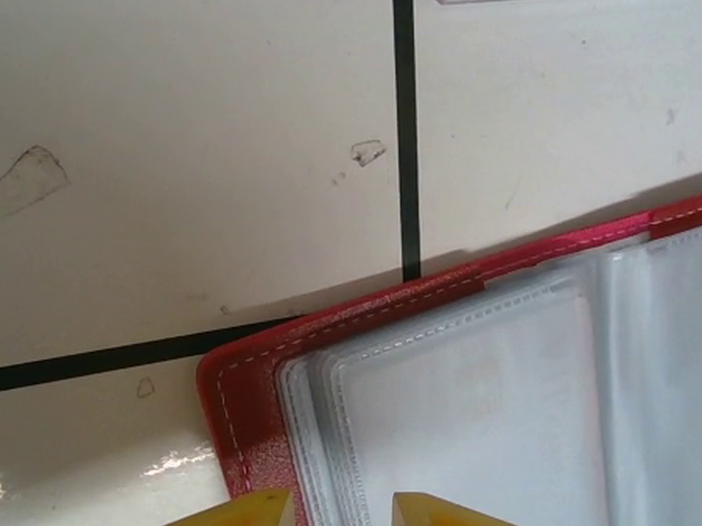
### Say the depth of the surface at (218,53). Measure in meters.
The range from the camera to the surface at (218,53) is 0.099m.

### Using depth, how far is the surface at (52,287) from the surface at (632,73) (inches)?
The estimated distance from the surface at (632,73) to the surface at (52,287) is 4.7in.

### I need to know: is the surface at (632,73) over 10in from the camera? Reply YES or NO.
NO

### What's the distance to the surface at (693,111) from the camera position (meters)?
The camera is separated from the surface at (693,111) by 0.139m.

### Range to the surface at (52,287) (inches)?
The surface at (52,287) has a depth from the camera of 3.8in.

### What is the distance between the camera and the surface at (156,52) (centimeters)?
The distance from the camera to the surface at (156,52) is 9.5cm.

